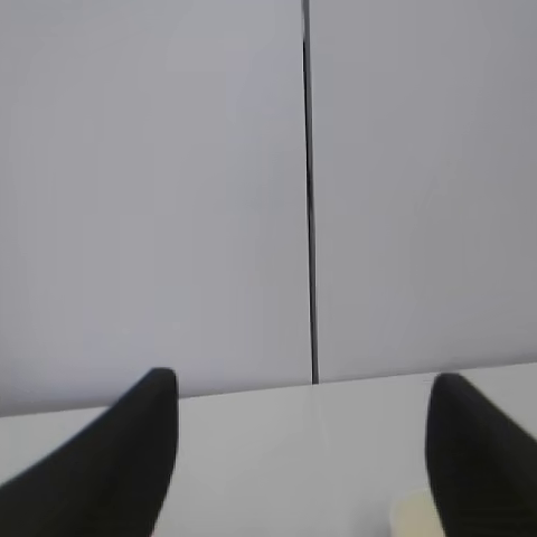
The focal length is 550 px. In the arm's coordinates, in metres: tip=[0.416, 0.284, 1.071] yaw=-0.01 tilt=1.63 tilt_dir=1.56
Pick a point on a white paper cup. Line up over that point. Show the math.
White paper cup: pixel (416, 516)
Where the gripper would land: below the image
Gap right in the image ~ 0.073 m
Gap up in the image ~ 0.192 m
Image right, in the arm's axes = (cos(yaw), sin(yaw)) = (cos(-0.01), sin(-0.01)) = (1.000, -0.010)
Image up, in the arm's axes = (-sin(yaw), cos(yaw)) = (0.010, 1.000)
Move = gap right * image right + gap up * image up = 0.073 * (1.000, -0.010) + 0.192 * (0.010, 1.000) = (0.075, 0.191) m
Goal = tip + move = (0.416, 0.284) + (0.075, 0.191) = (0.491, 0.475) m
Length of the move = sqrt(0.075**2 + 0.191**2) = 0.205 m
Lined up before the move (within 0.02 m)? 0.205 >= 0.02, so no
